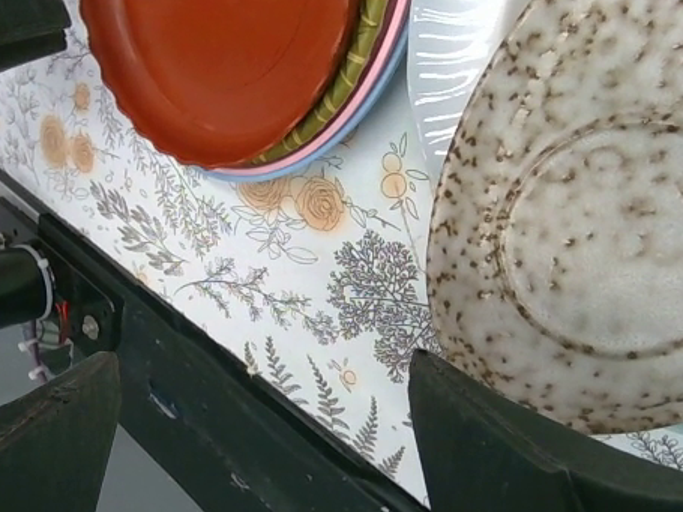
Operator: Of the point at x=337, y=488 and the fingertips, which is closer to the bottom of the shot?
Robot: The point at x=337, y=488.
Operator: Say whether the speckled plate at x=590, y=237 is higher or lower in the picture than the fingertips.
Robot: Higher.
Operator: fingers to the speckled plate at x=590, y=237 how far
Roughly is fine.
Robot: Roughly 101 mm.
